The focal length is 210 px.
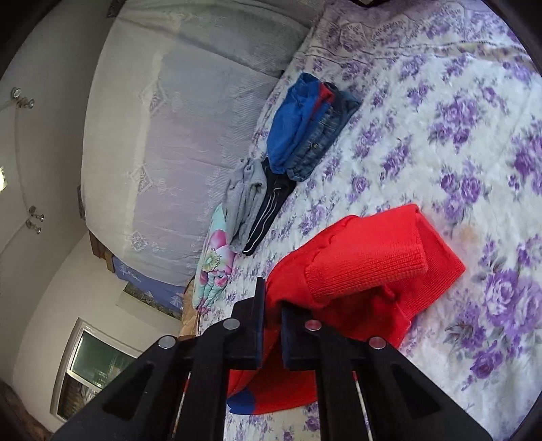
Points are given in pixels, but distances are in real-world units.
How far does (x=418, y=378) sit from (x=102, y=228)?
1.727m

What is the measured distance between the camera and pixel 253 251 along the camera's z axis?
2.069 ft

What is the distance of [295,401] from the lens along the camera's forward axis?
0.540 feet

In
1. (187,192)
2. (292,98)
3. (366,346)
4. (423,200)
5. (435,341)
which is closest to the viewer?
(366,346)

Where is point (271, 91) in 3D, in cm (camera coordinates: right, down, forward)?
(-0.5, -52.7, 65.7)

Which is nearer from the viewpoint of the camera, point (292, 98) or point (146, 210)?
point (292, 98)

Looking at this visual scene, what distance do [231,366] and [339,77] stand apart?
0.631 metres

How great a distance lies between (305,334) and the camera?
7.6cm

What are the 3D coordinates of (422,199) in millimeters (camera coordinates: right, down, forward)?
(130, -28, 146)

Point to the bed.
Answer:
(457,102)

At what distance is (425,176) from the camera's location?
0.147 meters

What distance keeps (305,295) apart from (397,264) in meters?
0.044

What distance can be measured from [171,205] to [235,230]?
646 millimetres

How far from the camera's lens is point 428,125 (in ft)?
0.501

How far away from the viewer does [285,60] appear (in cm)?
56.9

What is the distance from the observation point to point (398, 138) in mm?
200

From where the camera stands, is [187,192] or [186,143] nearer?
[186,143]

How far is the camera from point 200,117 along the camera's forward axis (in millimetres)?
739
